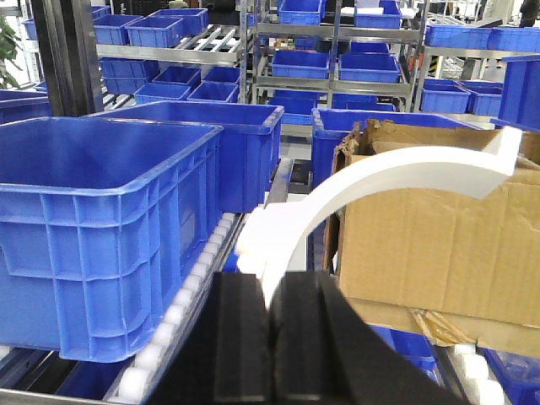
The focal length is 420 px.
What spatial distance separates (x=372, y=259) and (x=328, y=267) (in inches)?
2.66

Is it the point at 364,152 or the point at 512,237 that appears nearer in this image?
the point at 512,237

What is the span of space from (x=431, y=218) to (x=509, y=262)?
83 millimetres

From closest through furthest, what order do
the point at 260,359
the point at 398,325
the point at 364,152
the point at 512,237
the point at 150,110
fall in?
the point at 260,359 → the point at 512,237 → the point at 398,325 → the point at 364,152 → the point at 150,110

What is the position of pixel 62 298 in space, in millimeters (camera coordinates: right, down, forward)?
(-184, 92, 362)

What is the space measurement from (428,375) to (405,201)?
362 mm

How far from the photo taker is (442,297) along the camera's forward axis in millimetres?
433

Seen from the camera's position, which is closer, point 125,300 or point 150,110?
point 125,300

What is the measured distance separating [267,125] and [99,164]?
304 millimetres

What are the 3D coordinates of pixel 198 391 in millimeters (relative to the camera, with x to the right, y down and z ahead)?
(-13, 33, 69)

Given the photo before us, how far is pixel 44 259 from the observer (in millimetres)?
351

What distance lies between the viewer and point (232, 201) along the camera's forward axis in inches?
30.60

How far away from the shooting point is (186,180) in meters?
0.51

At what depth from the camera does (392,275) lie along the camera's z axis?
43.9 cm

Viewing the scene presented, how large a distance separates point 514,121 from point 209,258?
0.89 metres

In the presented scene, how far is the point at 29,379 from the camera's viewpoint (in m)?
0.41

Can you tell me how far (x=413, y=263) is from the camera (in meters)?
0.43

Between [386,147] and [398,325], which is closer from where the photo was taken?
[398,325]

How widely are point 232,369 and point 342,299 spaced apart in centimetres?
3.2

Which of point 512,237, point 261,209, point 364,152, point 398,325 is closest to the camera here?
point 261,209

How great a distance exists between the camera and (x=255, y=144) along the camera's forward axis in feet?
2.44

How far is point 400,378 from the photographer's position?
0.231 ft

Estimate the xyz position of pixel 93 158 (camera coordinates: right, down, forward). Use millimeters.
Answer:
(-319, -58, 731)
